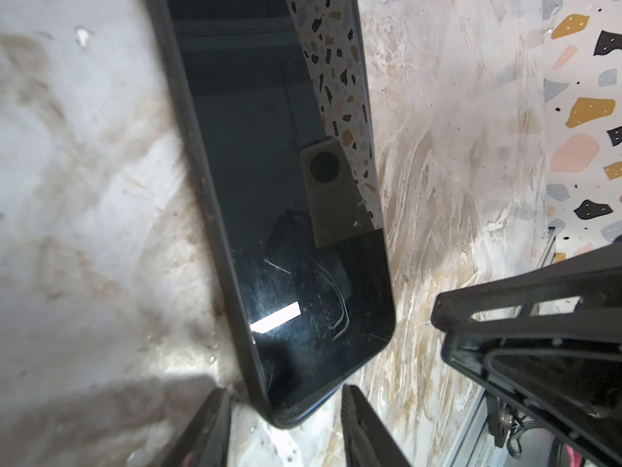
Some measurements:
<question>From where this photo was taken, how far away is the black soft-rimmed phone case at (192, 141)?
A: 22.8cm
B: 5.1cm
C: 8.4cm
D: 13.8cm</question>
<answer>C</answer>
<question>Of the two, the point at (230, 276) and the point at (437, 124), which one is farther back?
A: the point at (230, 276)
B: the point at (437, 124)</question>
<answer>B</answer>
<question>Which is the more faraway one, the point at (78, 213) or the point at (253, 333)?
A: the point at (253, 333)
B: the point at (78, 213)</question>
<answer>A</answer>
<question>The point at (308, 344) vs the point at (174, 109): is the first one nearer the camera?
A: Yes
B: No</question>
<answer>B</answer>
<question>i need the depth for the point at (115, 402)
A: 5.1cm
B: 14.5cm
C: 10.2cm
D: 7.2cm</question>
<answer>D</answer>
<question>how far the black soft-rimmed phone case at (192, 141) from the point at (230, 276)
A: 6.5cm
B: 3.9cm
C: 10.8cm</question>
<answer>B</answer>
